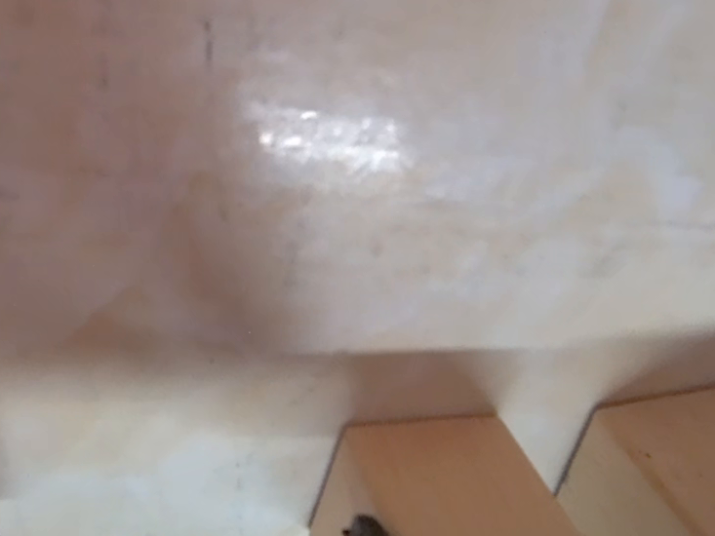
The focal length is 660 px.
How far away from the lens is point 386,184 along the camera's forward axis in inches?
3.41

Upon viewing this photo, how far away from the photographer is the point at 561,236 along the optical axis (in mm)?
104

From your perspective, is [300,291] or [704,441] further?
[704,441]

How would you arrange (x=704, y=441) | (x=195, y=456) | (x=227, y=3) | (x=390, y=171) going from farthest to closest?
(x=704, y=441), (x=195, y=456), (x=390, y=171), (x=227, y=3)

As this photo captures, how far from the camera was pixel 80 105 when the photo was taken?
6.4 cm

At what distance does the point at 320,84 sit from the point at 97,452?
63mm

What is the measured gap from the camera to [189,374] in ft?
0.311

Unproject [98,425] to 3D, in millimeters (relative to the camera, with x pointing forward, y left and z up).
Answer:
(94, 39, -22)

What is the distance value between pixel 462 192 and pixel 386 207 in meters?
0.010

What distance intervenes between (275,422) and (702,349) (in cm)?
7.4

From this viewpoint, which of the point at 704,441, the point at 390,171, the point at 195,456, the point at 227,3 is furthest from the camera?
the point at 704,441

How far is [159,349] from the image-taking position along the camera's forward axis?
0.293 ft

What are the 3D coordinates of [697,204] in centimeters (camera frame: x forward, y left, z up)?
(11.0, -4.5, 1.0)

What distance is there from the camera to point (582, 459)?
0.459ft

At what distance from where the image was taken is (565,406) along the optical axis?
0.133 metres

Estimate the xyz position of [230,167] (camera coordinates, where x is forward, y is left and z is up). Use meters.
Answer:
(0.076, 0.015, 0.011)

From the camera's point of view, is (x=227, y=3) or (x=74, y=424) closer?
(x=227, y=3)

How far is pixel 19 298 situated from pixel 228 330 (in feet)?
0.096

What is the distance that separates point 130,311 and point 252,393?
1.01 inches

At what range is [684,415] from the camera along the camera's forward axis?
0.137 m

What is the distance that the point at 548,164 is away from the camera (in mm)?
95

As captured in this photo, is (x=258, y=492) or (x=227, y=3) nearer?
(x=227, y=3)

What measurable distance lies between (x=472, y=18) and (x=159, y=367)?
0.191ft
